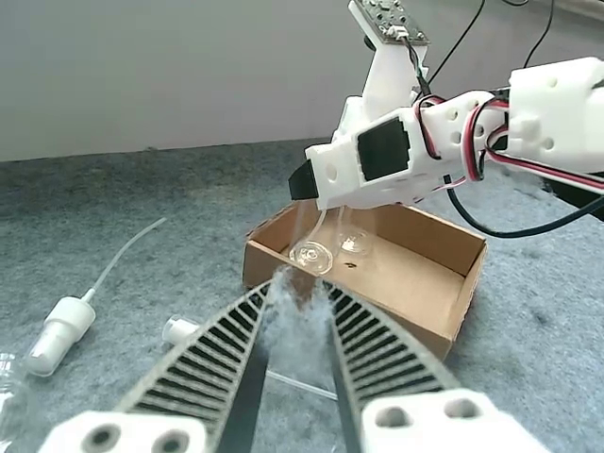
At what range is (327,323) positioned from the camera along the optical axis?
117mm

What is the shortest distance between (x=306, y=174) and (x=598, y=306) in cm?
31.4

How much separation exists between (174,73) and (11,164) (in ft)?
0.593

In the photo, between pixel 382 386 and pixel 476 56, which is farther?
pixel 476 56

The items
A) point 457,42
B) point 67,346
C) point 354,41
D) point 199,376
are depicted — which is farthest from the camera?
point 457,42

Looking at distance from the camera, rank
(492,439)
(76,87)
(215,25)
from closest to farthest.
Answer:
1. (492,439)
2. (76,87)
3. (215,25)

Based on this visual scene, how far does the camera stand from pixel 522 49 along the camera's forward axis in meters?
0.773

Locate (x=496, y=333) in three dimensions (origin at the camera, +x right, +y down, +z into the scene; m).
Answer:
(0.151, 0.084, 0.332)

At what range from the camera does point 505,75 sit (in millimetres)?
788

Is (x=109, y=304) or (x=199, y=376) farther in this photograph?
(x=109, y=304)

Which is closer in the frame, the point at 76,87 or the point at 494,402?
the point at 494,402

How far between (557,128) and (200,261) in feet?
0.860

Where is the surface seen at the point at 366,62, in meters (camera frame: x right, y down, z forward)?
(0.091, -0.228, 0.597)

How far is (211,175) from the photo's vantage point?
1.529ft

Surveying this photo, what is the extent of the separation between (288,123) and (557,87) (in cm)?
44.5

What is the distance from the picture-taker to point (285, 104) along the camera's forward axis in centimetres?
55.8

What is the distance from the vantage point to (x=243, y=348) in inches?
4.14

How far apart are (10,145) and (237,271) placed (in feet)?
0.845

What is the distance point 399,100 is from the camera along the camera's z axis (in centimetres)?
24.5

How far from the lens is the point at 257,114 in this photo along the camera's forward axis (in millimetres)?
542

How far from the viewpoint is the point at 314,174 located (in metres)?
0.255

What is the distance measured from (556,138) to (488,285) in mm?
255

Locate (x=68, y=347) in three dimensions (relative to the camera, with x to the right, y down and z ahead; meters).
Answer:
(-0.132, 0.069, 0.242)
